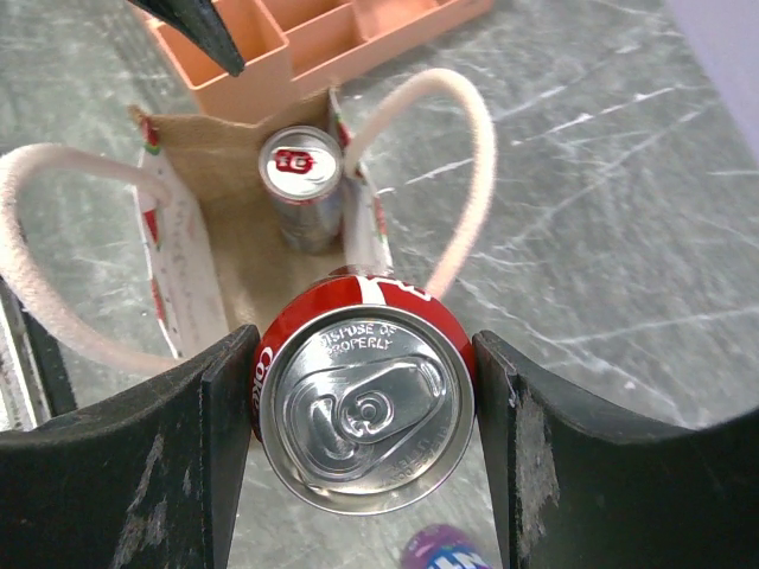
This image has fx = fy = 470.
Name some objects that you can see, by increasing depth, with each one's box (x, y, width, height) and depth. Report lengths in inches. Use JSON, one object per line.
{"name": "silver soda can", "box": [251, 271, 225, 243], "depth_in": 4.5}
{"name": "silver soda can", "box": [259, 126, 84, 128], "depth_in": 11.7}
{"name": "paper gift bag", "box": [0, 70, 496, 305], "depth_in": 16.1}
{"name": "orange plastic organizer", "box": [142, 0, 353, 123], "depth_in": 16.6}

